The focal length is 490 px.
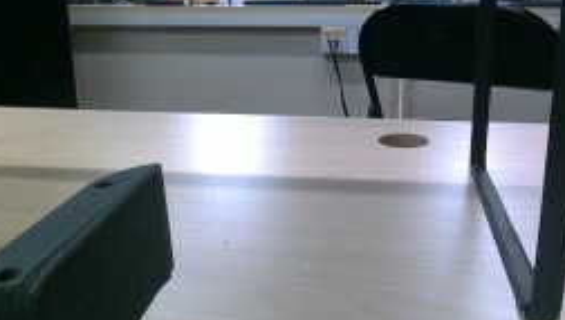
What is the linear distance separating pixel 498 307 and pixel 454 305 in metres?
0.021

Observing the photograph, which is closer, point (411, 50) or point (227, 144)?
point (227, 144)

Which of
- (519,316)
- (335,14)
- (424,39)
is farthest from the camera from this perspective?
(335,14)

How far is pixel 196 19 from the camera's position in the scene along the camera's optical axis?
1.654 meters

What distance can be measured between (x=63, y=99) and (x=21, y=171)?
3.879ft

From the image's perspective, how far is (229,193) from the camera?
1.219 feet

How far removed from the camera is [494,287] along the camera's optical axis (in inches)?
9.28

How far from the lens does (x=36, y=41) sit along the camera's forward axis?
1470 millimetres

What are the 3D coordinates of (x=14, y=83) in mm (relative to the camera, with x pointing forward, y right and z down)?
(1479, -740, -215)

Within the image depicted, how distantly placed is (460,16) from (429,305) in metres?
0.802

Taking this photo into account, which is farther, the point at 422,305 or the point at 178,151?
the point at 178,151

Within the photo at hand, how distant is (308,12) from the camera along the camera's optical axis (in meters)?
1.566

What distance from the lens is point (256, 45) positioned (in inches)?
64.92

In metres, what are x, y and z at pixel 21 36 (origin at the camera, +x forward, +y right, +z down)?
(1.456, -0.714, -0.343)

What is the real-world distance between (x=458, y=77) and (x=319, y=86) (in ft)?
2.389

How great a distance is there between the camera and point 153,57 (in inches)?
68.34

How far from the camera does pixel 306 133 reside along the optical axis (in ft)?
1.708
